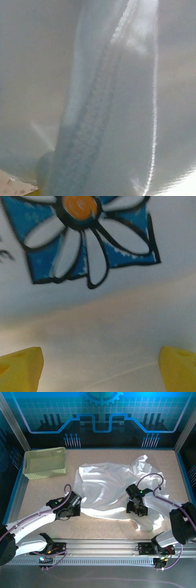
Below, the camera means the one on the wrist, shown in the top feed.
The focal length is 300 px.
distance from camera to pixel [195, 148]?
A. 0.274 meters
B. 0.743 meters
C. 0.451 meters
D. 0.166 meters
D. 0.166 meters
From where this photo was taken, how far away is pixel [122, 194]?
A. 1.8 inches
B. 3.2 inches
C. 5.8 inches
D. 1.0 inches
B. 3.2 inches
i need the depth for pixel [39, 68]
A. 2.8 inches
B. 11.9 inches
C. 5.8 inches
C. 5.8 inches
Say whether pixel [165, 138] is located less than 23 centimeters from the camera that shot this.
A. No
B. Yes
B. Yes
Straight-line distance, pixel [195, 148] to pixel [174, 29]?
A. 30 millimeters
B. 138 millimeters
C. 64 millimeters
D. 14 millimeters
C. 64 millimeters
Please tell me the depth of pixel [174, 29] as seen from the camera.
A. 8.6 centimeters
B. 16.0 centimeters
B. 16.0 centimeters
